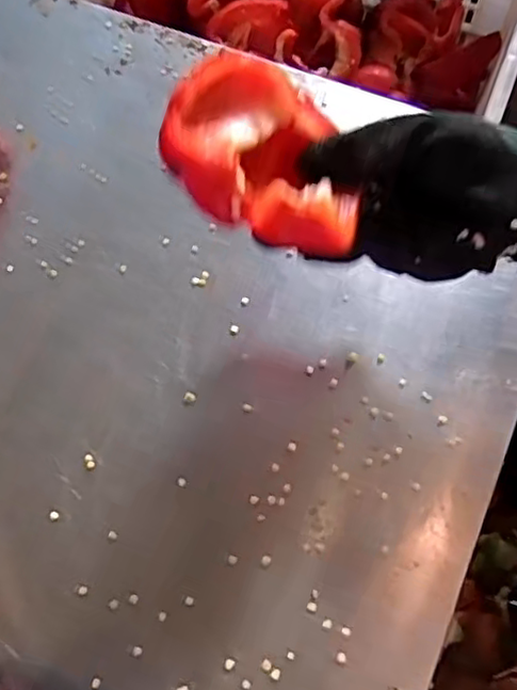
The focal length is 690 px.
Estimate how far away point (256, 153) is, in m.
0.325
